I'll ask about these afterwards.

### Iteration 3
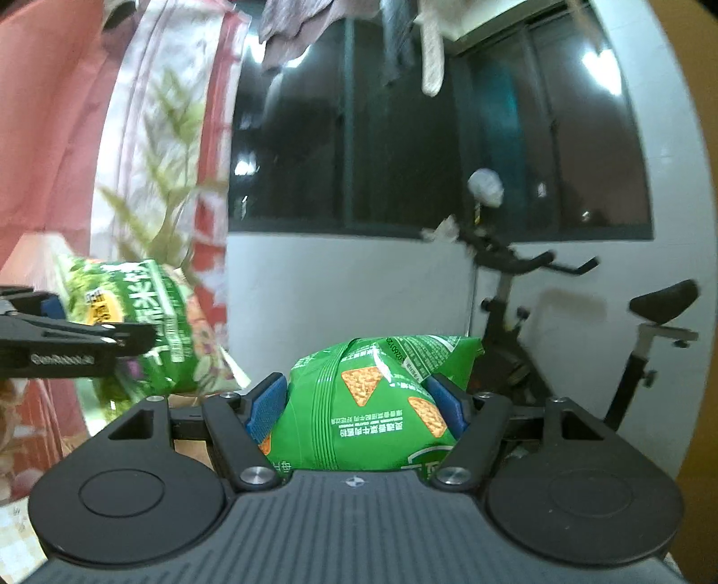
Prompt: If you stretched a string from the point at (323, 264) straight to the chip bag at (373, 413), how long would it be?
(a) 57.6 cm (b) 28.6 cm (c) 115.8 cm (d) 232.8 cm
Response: c

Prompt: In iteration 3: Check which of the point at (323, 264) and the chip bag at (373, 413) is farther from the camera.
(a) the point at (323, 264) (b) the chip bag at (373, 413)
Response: a

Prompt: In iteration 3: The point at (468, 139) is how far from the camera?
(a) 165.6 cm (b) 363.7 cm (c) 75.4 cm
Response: a


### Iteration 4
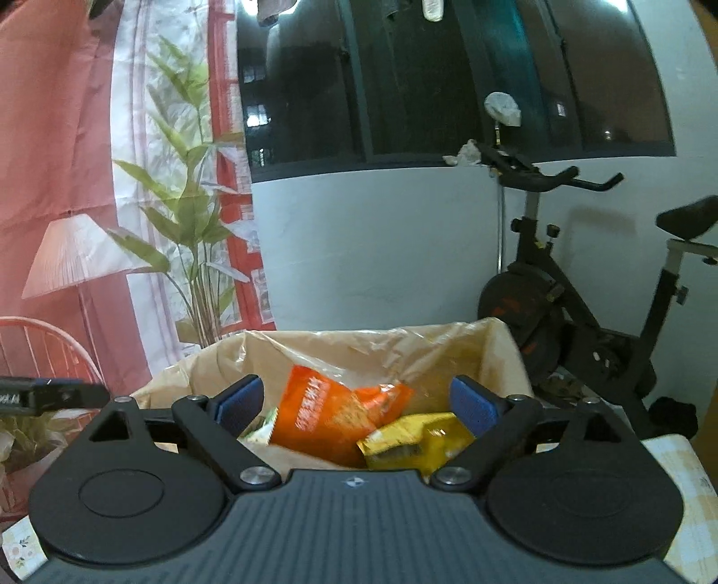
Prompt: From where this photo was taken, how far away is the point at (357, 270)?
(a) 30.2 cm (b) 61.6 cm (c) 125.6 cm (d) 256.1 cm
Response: c

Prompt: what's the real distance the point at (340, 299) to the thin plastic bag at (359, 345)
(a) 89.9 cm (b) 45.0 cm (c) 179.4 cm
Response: a

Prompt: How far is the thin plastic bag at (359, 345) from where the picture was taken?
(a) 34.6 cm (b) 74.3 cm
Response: a


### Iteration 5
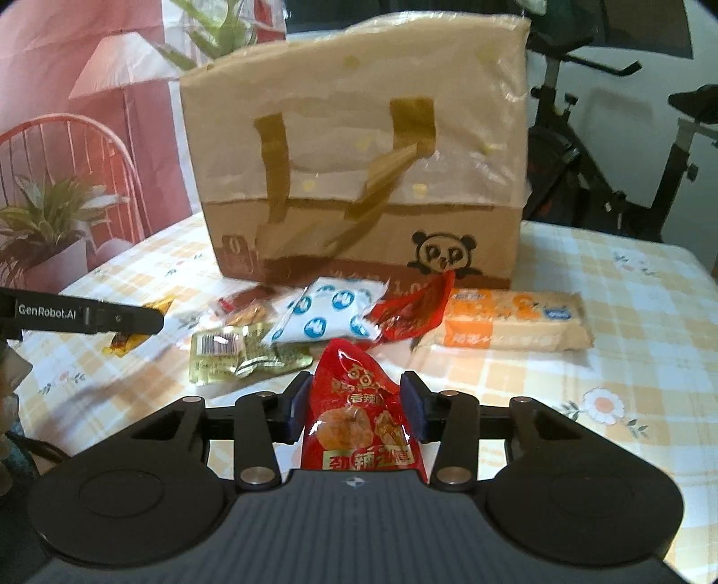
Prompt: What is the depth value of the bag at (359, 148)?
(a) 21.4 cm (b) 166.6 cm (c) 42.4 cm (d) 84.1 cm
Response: a

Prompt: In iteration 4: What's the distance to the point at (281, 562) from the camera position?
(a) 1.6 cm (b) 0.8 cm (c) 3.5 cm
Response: c


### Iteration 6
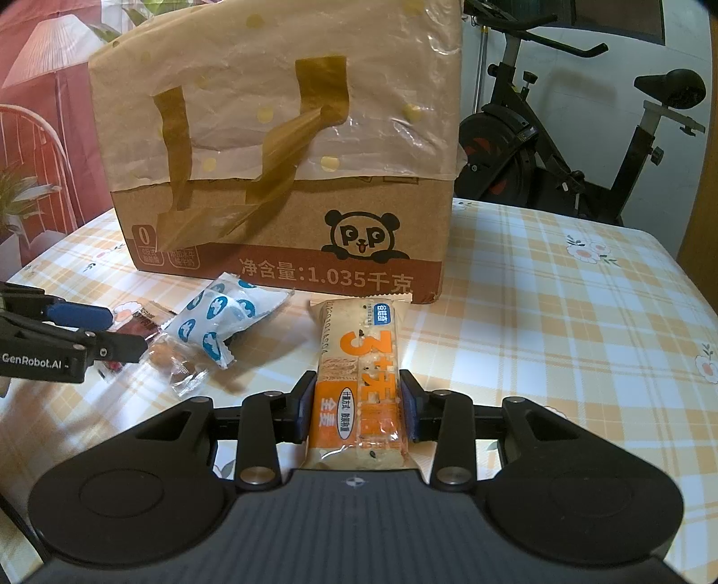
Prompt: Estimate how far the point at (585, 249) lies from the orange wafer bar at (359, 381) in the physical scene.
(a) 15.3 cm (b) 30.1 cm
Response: b

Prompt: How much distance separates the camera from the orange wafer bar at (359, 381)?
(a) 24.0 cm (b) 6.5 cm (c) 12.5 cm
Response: c

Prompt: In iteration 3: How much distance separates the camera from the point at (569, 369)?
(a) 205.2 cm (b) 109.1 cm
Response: b

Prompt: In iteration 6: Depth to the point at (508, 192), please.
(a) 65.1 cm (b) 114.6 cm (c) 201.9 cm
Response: b

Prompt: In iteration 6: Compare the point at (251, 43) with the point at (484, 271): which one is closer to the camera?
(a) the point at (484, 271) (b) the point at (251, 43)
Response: b

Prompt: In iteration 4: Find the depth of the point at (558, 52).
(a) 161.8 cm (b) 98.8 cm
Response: b

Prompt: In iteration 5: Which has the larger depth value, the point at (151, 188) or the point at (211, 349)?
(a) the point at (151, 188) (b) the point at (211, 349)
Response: a

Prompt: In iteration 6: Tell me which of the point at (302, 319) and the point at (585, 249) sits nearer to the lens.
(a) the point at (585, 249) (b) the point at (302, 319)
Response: b

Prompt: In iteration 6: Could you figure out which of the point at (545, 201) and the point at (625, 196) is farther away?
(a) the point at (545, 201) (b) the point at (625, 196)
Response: a

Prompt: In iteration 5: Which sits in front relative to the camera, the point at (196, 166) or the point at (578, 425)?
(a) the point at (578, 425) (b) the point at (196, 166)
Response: a

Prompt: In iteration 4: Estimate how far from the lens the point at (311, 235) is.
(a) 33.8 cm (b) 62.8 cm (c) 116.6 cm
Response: c

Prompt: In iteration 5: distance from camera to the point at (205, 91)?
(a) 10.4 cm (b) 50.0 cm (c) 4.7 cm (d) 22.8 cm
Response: d

